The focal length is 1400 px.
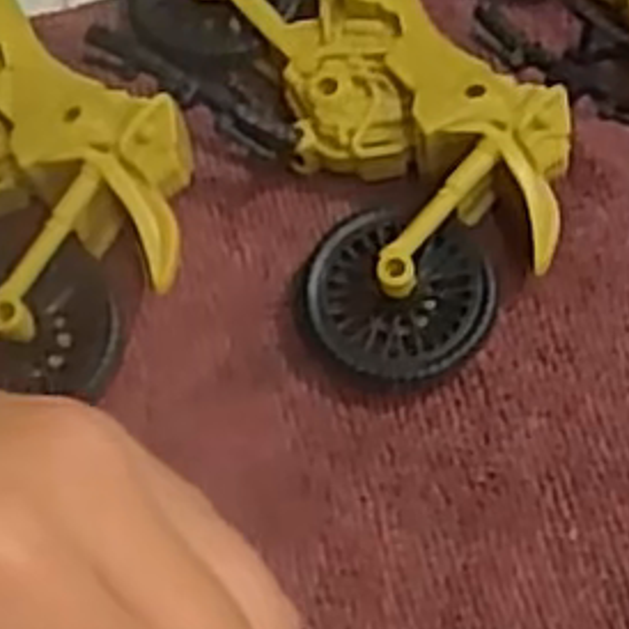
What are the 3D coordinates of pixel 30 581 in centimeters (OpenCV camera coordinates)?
(-3.5, 3.3, 17.2)

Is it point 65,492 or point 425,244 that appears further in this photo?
point 425,244

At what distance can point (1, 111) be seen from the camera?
277 mm

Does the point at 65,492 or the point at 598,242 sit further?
the point at 598,242

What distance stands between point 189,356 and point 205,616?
8.9 centimetres

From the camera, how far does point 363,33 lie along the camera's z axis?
290mm

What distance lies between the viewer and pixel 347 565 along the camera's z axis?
0.257 m

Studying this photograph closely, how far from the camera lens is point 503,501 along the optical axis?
0.262 metres

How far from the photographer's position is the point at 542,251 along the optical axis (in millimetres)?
272

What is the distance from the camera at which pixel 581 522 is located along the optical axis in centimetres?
25.8

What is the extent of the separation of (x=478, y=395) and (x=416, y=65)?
0.067 metres

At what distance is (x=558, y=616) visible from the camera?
0.825 ft

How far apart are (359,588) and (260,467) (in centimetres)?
3.1

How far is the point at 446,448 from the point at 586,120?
0.256 ft

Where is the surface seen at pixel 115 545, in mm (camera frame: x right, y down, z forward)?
(-26, 31, 188)

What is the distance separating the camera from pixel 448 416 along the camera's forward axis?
269 millimetres

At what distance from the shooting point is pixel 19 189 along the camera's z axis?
0.916 ft

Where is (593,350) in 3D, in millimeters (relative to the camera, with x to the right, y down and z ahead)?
(55, 7, 274)

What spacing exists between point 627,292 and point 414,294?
0.145ft

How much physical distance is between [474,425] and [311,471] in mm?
32
